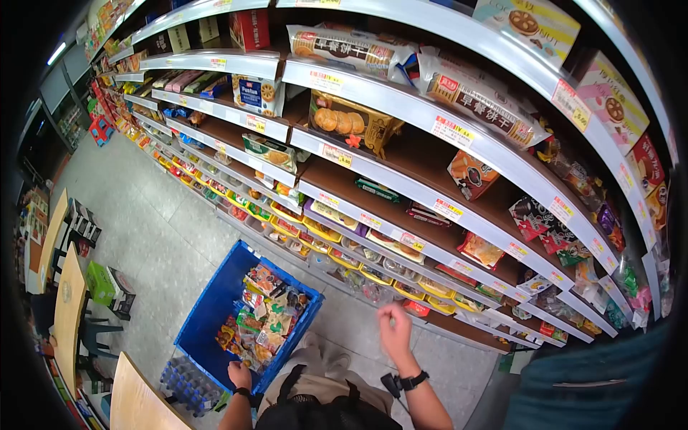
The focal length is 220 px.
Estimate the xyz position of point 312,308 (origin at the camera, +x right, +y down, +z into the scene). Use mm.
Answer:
(-132, 333, 777)

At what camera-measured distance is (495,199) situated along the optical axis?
0.441m

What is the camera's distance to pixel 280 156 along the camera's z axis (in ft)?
1.984

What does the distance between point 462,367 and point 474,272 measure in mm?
1368

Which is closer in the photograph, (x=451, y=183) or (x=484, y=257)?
(x=451, y=183)

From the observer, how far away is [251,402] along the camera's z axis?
0.434 metres

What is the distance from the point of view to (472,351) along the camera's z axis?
1.362 metres

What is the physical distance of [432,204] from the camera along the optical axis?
435mm

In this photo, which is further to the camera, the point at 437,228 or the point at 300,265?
the point at 300,265

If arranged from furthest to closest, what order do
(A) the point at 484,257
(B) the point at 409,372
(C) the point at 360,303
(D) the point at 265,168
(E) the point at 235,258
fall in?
(C) the point at 360,303, (E) the point at 235,258, (D) the point at 265,168, (A) the point at 484,257, (B) the point at 409,372

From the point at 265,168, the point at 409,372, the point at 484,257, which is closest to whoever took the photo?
the point at 409,372

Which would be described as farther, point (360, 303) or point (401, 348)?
point (360, 303)

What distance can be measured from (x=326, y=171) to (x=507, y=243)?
1.731 ft

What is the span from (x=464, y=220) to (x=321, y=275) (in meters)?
1.174

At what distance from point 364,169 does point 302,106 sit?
0.227m

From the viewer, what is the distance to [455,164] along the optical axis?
16.67 inches

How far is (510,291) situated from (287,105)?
873 mm

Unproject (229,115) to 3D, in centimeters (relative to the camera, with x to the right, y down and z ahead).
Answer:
(-33.6, -29.3, 50.9)

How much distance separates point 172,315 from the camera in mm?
1283

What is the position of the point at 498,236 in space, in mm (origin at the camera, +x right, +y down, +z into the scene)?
(337, 37, 411)

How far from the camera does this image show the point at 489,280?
574 millimetres

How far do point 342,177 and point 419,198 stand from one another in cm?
26.4

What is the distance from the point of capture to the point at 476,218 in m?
0.415
